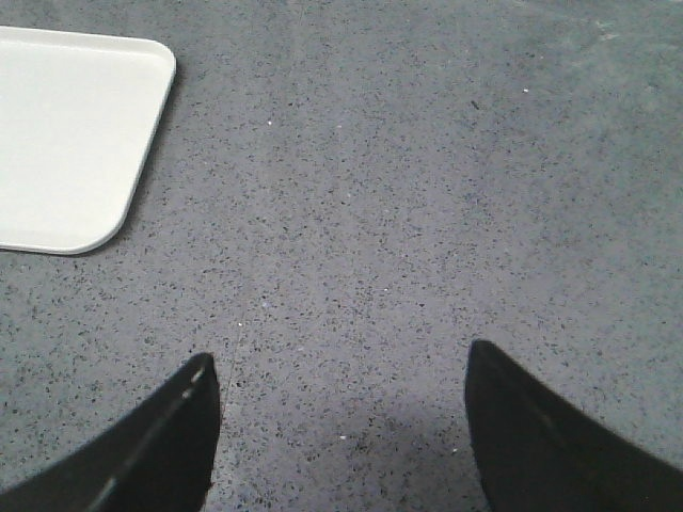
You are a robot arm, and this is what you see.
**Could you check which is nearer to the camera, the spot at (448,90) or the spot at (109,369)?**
spot at (109,369)

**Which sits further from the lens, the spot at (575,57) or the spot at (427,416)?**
spot at (575,57)

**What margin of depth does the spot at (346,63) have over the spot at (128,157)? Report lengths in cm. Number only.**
7.6

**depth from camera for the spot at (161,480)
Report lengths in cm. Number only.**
8.0

